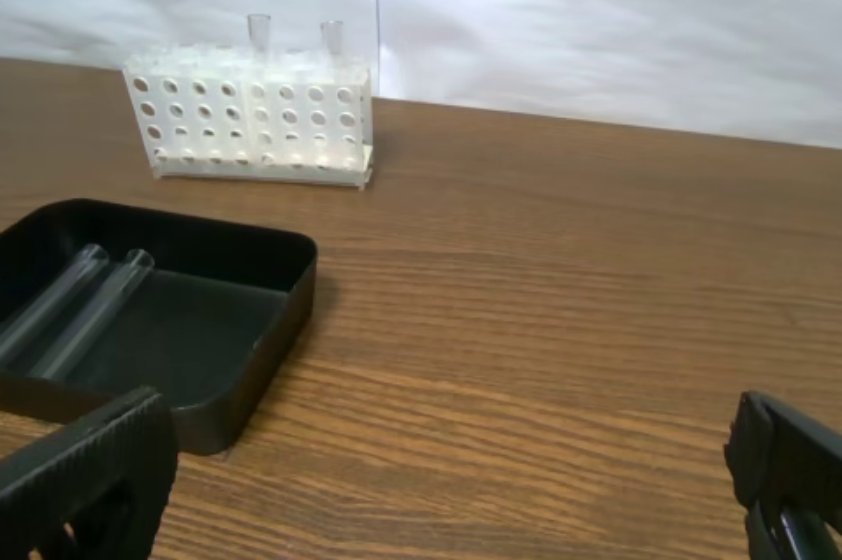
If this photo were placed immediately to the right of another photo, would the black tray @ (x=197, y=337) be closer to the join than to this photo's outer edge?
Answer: yes
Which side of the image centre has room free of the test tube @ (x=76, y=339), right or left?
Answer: right
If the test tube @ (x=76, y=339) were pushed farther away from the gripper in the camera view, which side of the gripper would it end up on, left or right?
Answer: left
